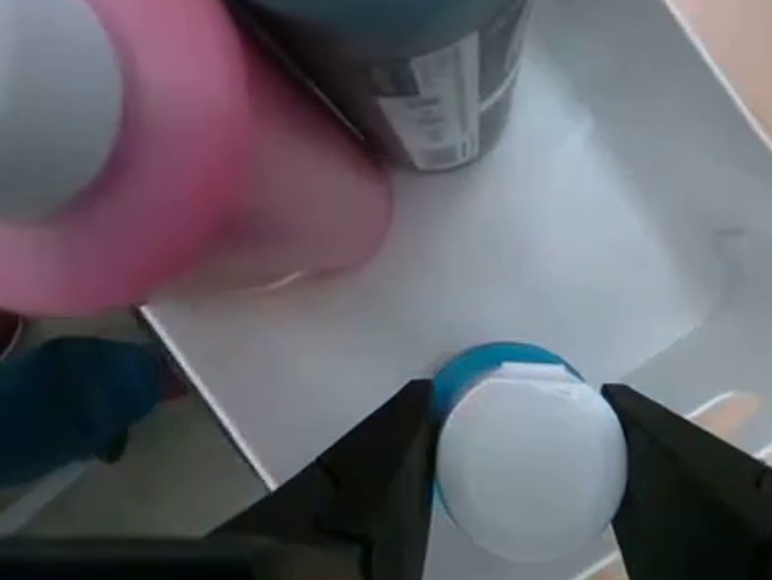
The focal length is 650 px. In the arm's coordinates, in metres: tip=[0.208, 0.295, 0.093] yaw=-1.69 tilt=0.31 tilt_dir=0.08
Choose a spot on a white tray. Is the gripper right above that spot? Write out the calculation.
White tray: at (638, 245)
Spot straight below the gripper: (522, 409)
Offset right in the picture ≈ 0.041 m
Offset up in the picture ≈ 0.029 m
Picture right, in the arm's axes = (cos(yaw), sin(yaw)) = (cos(-1.69), sin(-1.69)) = (-0.119, -0.993)
Picture up, in the arm's axes = (-sin(yaw), cos(yaw)) = (0.993, -0.119)
Move = offset right · picture right + offset up · picture up = 0.041 · (-0.119, -0.993) + 0.029 · (0.993, -0.119) = (0.024, -0.044) m
Goal = tip + move = (0.208, 0.295) + (0.024, -0.044) = (0.232, 0.251) m
Length of the move = √(0.024² + (-0.044)²) = 0.050 m
Lined up (within 0.02 m)? 0.050 ≥ 0.02, so no
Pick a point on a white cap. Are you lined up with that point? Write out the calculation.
White cap: at (530, 466)
Spot straight below the gripper: (522, 409)
Offset right in the picture ≈ 0.000 m
Offset up in the picture ≈ -0.004 m
Picture right, in the arm's axes = (cos(yaw), sin(yaw)) = (cos(-1.69), sin(-1.69)) = (-0.119, -0.993)
Picture up, in the arm's axes = (-sin(yaw), cos(yaw)) = (0.993, -0.119)
Move = offset right · picture right + offset up · picture up = 0.000 · (-0.119, -0.993) + (-0.004) · (0.993, -0.119) = (-0.004, 0.000) m
Goal = tip + move = (0.208, 0.295) + (-0.004, 0.000) = (0.204, 0.295) m
Length of the move = √((-0.004)² + 0.000²) = 0.004 m
Lined up (within 0.02 m)? 0.004 < 0.02, so yes
